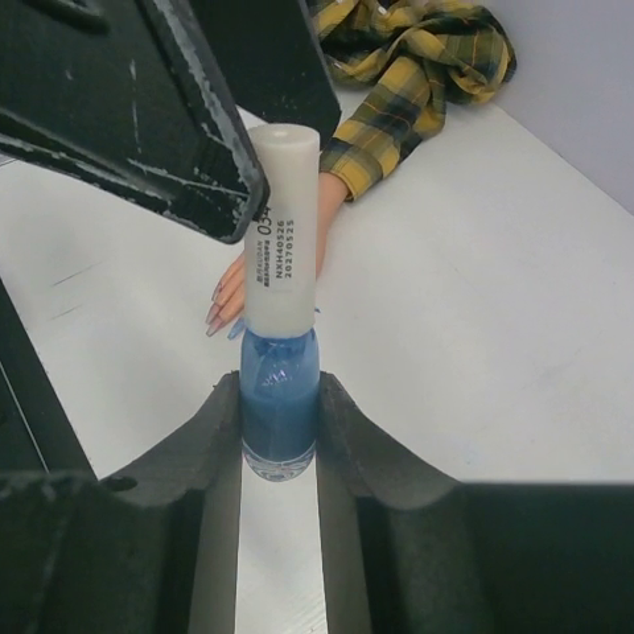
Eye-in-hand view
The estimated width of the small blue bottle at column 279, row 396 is 1.5 cm.
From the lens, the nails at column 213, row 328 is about 54.8 cm away.
